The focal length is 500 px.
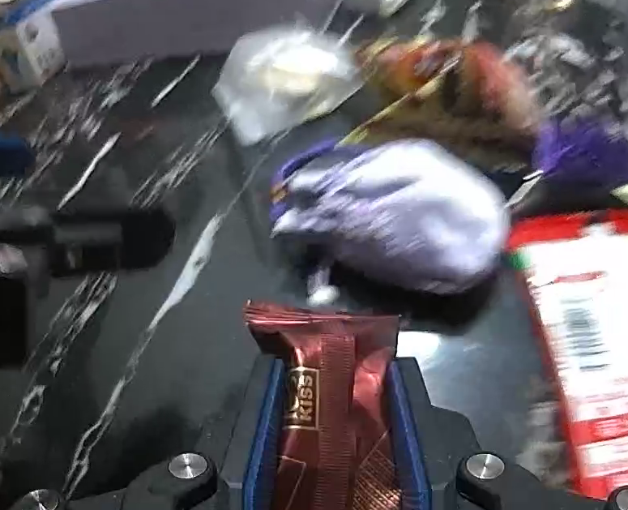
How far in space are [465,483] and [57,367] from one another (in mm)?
155

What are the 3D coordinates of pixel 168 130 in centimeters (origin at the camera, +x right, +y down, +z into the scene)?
(-8.2, -7.0, 26.7)

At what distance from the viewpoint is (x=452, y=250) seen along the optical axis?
152 millimetres

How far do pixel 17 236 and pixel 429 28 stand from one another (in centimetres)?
30.8

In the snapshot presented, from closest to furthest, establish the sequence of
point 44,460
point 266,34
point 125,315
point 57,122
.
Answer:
point 44,460 → point 125,315 → point 266,34 → point 57,122

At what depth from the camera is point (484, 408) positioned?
139mm

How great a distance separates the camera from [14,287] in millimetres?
71

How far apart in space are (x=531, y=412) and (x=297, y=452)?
0.247 feet

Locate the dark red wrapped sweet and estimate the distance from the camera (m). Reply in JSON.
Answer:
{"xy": [335, 415], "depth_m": 0.109}

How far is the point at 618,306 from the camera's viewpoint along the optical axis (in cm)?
14.1

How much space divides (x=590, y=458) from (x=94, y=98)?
34.7 cm

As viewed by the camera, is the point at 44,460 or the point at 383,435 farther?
the point at 44,460

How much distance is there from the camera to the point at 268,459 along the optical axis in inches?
3.46

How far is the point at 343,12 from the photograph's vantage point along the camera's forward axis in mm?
351

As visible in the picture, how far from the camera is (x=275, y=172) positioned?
22.7cm

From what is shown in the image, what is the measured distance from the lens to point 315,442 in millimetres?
105

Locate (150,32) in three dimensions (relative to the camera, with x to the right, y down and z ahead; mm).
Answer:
(-122, -162, 328)

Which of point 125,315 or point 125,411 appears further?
point 125,315
